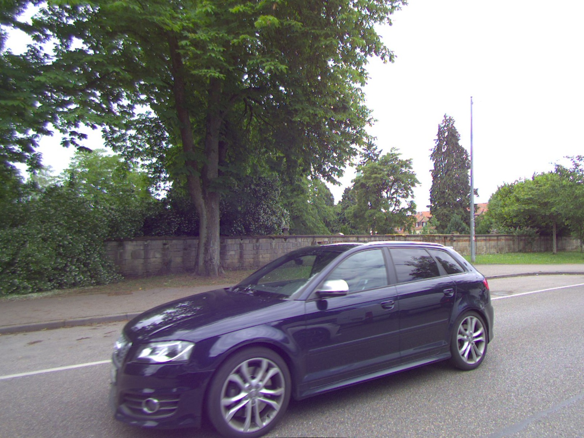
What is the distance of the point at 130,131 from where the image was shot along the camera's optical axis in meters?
16.2

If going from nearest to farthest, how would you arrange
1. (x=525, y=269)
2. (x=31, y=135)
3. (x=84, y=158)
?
(x=31, y=135) < (x=525, y=269) < (x=84, y=158)

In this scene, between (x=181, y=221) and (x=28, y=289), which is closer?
(x=28, y=289)

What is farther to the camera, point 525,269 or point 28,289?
point 525,269

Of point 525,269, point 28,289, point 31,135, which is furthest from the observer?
point 525,269

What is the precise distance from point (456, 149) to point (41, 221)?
56412 mm

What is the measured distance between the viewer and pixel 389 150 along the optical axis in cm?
5450

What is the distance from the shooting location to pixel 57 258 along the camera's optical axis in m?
9.86

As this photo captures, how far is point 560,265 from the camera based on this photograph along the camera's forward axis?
15737 mm

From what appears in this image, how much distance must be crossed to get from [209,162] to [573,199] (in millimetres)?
20641

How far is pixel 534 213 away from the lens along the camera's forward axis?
25.6 meters

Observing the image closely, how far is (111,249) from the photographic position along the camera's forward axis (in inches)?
502

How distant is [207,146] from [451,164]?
50.3 m

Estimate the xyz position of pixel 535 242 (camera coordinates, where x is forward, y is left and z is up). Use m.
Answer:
(27.96, -19.68, -1.85)

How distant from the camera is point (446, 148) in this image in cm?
5403

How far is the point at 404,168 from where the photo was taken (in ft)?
183

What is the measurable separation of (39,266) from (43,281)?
41 centimetres

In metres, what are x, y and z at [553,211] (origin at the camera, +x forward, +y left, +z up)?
(23.73, -17.93, 0.47)

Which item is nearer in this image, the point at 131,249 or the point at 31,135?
the point at 31,135

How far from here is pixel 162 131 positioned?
16331 mm

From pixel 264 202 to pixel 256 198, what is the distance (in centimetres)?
46

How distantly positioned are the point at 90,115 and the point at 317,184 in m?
32.6

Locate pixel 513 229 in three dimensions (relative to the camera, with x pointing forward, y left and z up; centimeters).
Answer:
(2770, -1762, -83)
